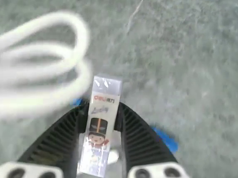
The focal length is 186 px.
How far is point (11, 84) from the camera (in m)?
0.194
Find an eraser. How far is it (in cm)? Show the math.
Pixel: (103, 93)
Opposite edges: (86, 123), (113, 128)
Size in the image = √((113 - 86)² + (128 - 123)²) = 27 px
Actual size ≈ 1.8 cm
Depth = focal length × actual size / size in the image = 186 × 1.8 / 27 = 12.4 cm
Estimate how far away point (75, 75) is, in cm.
18.8
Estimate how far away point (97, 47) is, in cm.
17.8
